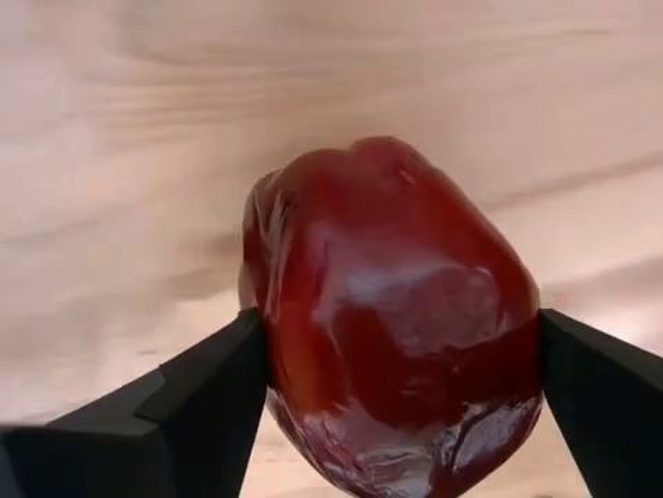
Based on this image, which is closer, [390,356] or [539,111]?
[390,356]

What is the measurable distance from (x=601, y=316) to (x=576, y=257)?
3.9 centimetres

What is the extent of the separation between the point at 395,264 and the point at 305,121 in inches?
2.82

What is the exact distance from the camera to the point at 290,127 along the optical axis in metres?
0.138

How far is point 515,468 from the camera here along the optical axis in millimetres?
248

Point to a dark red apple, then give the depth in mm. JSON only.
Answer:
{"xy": [388, 311], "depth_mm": 82}

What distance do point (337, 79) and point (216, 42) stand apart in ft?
0.115

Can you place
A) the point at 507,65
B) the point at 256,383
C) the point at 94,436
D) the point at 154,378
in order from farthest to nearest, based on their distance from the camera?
the point at 507,65, the point at 256,383, the point at 154,378, the point at 94,436

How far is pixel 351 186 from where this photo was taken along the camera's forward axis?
0.295ft

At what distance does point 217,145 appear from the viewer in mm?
139

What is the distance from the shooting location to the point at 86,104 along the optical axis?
0.425 feet

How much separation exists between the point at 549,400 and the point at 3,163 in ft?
0.523

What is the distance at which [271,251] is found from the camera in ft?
0.312

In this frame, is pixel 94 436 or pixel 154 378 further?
pixel 154 378

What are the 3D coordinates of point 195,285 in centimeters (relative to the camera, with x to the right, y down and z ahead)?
(-4.9, 1.3, 16.4)

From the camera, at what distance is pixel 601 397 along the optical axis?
0.243ft

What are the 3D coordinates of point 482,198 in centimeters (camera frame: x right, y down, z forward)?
(5.4, -1.8, 15.7)

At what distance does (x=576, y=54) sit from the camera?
135 mm
